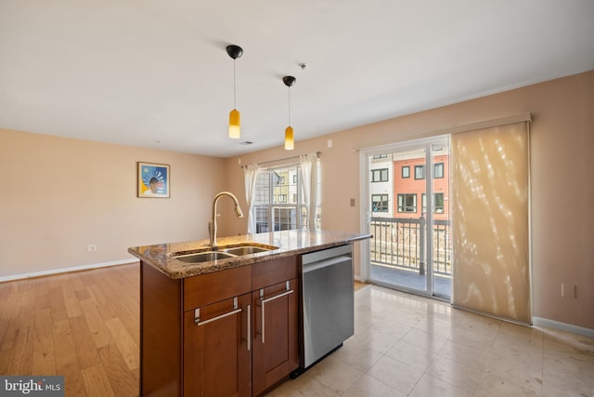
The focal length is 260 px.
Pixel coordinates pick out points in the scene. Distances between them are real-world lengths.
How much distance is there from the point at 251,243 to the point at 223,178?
4.83 m

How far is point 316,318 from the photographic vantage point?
6.10ft

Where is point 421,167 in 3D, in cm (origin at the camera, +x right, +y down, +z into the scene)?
(163, -40, 334)

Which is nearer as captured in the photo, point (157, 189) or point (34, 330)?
point (34, 330)

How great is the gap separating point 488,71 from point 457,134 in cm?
80

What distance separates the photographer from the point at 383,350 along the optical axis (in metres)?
2.10

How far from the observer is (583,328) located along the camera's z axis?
229 cm

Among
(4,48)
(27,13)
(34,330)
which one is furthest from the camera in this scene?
(34,330)

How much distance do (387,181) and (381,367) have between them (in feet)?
7.85

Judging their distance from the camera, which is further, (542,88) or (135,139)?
(135,139)

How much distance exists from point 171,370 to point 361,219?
305 cm

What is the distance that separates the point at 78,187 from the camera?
177 inches

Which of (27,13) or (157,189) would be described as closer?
(27,13)

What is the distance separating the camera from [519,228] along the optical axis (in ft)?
8.37

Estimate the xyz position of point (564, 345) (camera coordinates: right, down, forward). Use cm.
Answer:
(223, 122, 213)

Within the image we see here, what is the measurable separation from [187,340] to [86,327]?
2095mm

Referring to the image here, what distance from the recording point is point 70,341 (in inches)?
89.4

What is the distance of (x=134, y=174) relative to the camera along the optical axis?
200 inches

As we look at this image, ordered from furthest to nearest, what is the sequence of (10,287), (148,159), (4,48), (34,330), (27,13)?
(148,159), (10,287), (34,330), (4,48), (27,13)

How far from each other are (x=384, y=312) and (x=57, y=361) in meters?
2.95

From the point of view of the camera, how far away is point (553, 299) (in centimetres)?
243

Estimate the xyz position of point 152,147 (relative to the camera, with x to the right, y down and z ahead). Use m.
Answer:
(-2.92, -1.03, 5.18)

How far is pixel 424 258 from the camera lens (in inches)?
132
